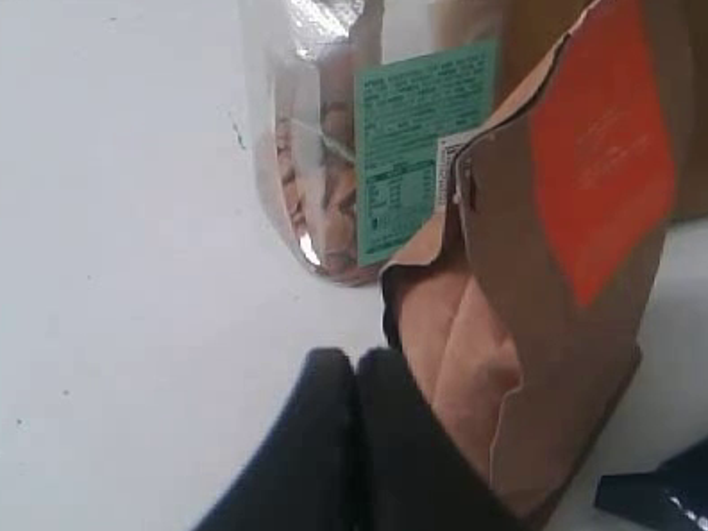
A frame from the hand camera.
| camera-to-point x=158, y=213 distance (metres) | 0.435 |
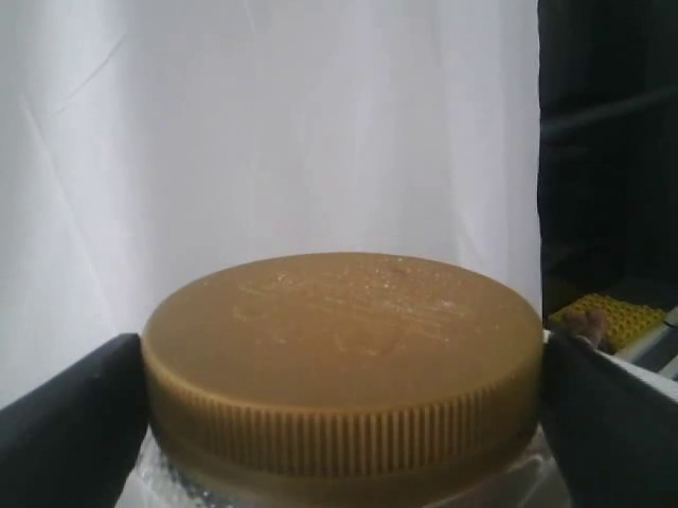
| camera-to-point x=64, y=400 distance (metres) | 0.087 |
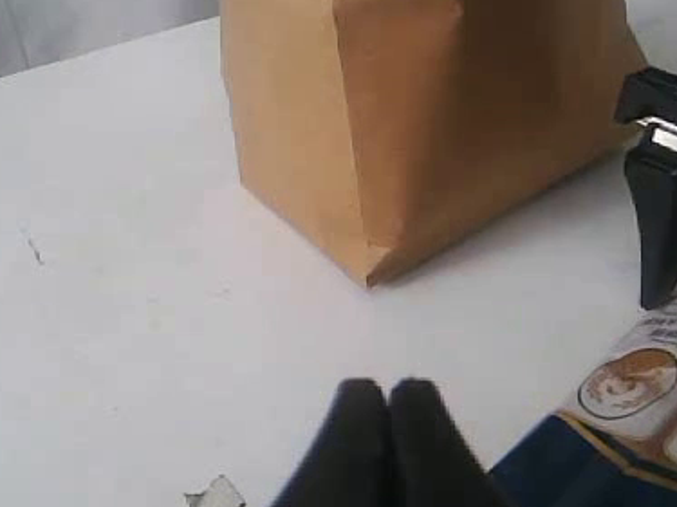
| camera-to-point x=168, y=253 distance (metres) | 0.476 |
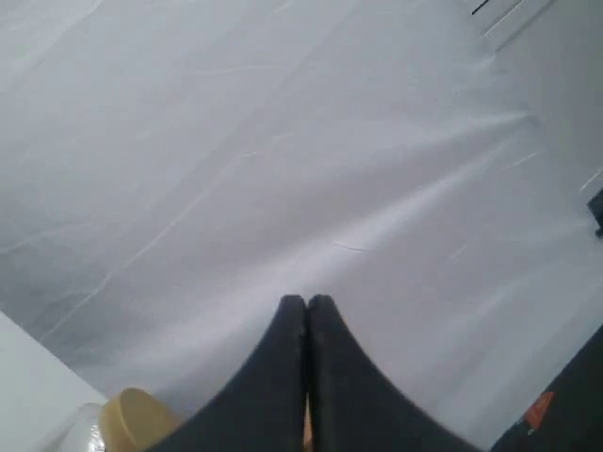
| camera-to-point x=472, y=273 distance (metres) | 0.949 |
